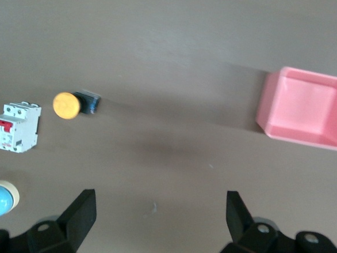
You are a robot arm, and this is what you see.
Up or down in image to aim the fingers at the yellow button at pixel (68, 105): up
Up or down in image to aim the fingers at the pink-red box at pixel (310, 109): up
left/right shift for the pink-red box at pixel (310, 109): right 10.2 in
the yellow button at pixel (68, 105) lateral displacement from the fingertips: left 5.8 in
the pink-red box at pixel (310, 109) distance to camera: 16.1 in
